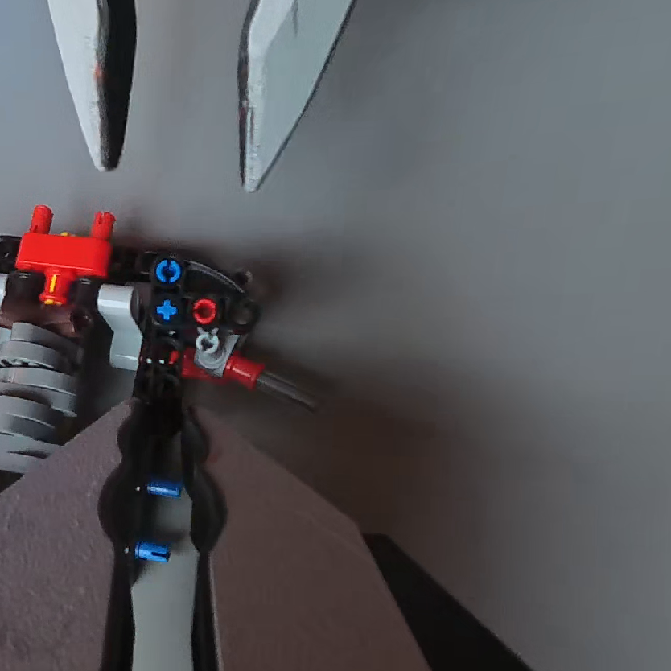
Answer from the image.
The camera is separated from the spot at (210, 516) by 0.10 m.
The 3D distance between the spot at (603, 562) and the grey table at pixel (563, 285) comes to 0.07 m.
Looking at the spot at (356, 634) and the grey table at pixel (563, 285), what sits nearer the lens is the spot at (356, 634).
